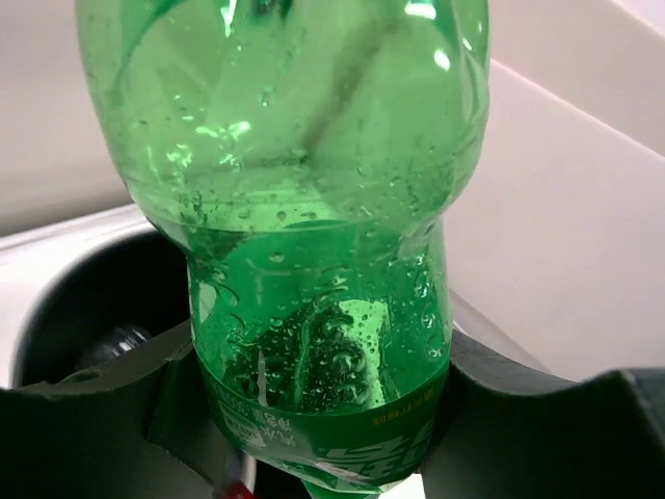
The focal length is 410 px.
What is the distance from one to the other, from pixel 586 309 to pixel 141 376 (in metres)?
0.81

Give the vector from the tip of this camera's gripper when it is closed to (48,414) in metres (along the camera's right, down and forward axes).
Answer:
(-0.028, 0.002, -0.103)

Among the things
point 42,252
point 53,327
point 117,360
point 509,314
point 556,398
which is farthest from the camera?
point 509,314

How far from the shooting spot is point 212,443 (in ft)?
0.34

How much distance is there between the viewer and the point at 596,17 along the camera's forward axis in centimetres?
60.0

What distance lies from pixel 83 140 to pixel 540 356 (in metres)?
0.84

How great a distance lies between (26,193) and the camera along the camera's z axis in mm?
505

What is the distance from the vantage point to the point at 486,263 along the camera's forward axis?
0.80 metres

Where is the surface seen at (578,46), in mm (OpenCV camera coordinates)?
(375, -323, 621)

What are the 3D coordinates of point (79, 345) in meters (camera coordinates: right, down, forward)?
(-0.190, 0.067, 0.299)

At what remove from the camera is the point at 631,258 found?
65.6 centimetres

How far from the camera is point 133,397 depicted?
65 millimetres

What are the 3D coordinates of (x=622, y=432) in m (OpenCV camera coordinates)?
(0.025, 0.015, 0.035)

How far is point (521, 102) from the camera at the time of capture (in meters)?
0.69

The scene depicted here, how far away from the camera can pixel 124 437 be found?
6.2 centimetres

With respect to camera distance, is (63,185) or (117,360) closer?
(117,360)

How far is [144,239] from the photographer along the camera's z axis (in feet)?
0.94

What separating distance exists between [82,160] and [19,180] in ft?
0.24

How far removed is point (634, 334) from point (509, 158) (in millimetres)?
367

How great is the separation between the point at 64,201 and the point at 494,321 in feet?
2.54

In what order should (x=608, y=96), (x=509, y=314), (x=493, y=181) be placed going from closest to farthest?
1. (x=608, y=96)
2. (x=493, y=181)
3. (x=509, y=314)

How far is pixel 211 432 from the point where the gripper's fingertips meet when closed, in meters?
0.06

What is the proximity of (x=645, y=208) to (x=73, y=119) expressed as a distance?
0.81 m

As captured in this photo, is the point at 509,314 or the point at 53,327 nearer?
the point at 53,327

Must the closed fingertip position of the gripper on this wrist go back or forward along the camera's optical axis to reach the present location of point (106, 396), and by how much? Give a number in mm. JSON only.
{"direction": "back", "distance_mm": 92}

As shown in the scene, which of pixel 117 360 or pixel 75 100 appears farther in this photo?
pixel 75 100

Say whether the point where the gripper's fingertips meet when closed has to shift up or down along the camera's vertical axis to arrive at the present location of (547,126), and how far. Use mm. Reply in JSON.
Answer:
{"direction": "up", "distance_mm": 232}
